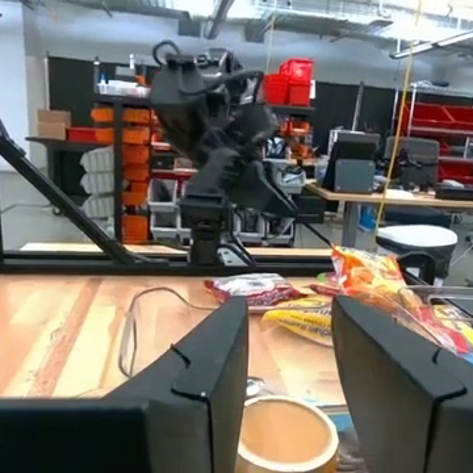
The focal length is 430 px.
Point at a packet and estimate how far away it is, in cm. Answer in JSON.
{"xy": [264, 288], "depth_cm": 62.3}
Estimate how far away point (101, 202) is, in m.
2.547
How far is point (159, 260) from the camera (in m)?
0.730
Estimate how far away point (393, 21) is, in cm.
463.9
